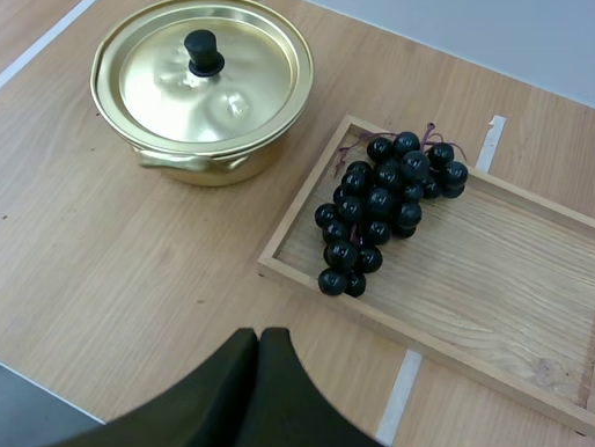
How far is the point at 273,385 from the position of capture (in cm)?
8.5

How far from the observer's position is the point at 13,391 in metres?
0.312

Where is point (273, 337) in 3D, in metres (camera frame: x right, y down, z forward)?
(-0.006, 0.029, 0.114)

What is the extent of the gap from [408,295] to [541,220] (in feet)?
0.451

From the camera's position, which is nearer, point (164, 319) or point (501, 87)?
point (164, 319)

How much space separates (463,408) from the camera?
310 mm

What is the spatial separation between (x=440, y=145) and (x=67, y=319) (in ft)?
1.029

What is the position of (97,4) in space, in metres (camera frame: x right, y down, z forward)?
(-0.218, -0.240, 0.495)

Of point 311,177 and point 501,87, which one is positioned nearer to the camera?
point 311,177

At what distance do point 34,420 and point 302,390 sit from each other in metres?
0.301

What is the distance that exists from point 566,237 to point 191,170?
304mm

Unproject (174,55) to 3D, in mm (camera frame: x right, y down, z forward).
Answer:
(-97, -133, 357)

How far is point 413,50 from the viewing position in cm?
47.1

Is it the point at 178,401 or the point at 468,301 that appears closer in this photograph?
the point at 178,401

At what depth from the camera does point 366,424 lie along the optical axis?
30.4cm

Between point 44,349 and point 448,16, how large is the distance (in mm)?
476

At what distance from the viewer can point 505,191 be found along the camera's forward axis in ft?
1.208

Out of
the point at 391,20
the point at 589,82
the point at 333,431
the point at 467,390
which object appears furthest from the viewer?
the point at 391,20

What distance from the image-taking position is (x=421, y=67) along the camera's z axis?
0.461 meters

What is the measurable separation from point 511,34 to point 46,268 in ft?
1.565

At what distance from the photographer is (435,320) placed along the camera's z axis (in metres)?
0.331

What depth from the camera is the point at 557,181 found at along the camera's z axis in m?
0.399

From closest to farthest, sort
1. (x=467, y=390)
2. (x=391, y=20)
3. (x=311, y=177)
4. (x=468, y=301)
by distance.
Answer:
(x=467, y=390) → (x=468, y=301) → (x=311, y=177) → (x=391, y=20)
